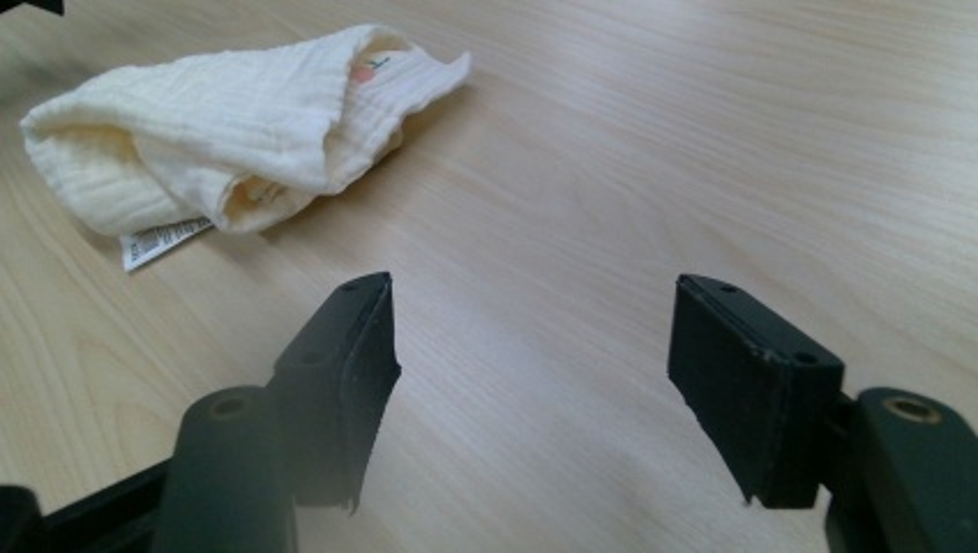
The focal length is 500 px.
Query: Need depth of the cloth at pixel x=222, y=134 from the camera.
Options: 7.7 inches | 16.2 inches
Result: 7.7 inches
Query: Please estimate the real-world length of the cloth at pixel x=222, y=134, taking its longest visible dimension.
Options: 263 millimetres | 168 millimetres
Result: 168 millimetres
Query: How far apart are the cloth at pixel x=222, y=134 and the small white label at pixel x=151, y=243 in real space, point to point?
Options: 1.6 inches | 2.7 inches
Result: 2.7 inches
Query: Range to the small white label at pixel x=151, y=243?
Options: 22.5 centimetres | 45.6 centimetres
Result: 22.5 centimetres
